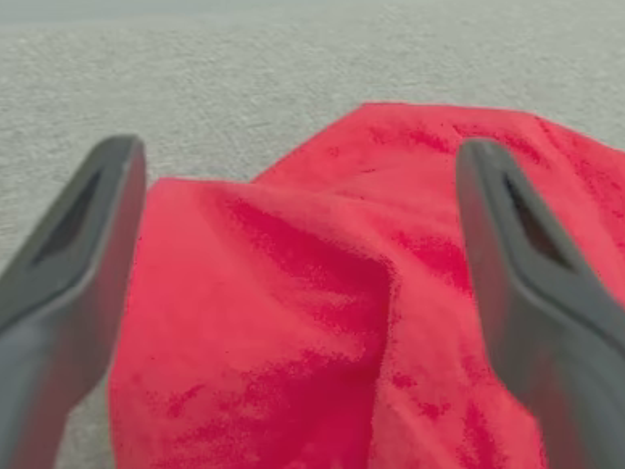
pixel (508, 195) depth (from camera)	96 mm
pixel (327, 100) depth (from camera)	319 mm
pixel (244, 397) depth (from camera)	141 mm
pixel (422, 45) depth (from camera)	392 mm
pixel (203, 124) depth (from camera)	286 mm
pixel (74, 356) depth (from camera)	81 mm
